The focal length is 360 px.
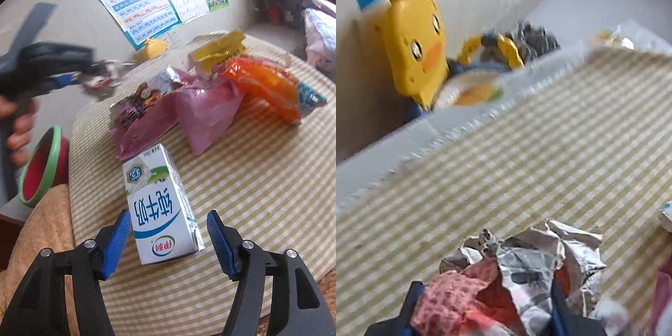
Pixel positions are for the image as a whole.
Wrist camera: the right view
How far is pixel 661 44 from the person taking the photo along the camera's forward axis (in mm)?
399

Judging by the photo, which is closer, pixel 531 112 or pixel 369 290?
pixel 369 290

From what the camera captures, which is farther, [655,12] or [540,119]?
[655,12]

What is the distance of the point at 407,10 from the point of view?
56.8 cm

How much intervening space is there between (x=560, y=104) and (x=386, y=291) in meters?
0.22

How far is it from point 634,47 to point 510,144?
0.666ft

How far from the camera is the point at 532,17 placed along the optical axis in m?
1.27

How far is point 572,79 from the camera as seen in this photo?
34.6 centimetres

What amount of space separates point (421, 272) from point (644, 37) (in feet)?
1.22

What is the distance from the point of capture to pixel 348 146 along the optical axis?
2.181 ft

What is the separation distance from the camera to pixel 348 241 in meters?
0.24

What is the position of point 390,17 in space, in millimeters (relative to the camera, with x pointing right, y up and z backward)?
(-185, 255, -547)

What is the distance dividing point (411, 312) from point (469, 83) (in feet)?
2.37

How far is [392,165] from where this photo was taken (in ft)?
0.93

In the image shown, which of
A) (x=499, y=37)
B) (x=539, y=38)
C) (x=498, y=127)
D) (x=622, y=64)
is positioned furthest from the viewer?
(x=539, y=38)

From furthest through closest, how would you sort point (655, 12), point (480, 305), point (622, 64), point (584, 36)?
point (655, 12) → point (584, 36) → point (622, 64) → point (480, 305)

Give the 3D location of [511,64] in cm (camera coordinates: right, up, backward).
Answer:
(1.8, 23.6, -80.1)

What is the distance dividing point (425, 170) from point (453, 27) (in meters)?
0.69

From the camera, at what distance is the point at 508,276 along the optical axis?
105 millimetres

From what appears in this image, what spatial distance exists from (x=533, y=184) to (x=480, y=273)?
0.17 meters

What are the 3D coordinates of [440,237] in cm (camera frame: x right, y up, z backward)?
(-4.4, -4.8, -24.5)

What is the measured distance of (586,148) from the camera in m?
0.29

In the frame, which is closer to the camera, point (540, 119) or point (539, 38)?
point (540, 119)
